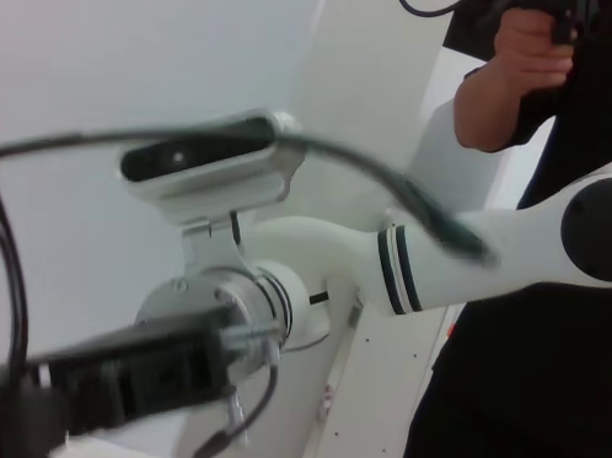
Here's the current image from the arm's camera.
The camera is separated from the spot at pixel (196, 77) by 738mm.
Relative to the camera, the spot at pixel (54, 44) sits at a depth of 730mm.
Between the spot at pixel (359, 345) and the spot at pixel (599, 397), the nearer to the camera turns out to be the spot at pixel (599, 397).
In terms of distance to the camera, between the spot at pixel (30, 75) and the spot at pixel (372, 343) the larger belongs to the spot at pixel (372, 343).
